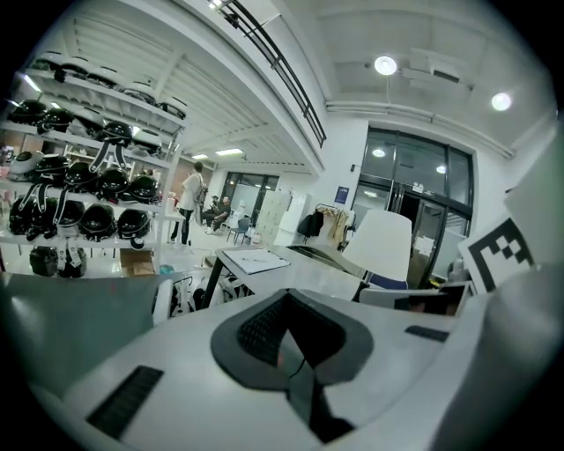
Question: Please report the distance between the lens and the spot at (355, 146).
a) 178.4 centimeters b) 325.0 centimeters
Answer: b) 325.0 centimeters

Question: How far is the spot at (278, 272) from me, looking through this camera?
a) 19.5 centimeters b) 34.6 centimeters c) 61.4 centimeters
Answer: c) 61.4 centimeters

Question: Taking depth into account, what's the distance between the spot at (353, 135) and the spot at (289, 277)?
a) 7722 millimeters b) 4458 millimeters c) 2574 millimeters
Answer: b) 4458 millimeters

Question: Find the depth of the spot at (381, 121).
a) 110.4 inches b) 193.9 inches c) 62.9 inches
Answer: a) 110.4 inches

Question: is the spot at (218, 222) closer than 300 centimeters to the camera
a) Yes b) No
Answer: b) No

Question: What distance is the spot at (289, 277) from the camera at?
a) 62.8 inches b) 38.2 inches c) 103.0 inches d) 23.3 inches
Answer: d) 23.3 inches

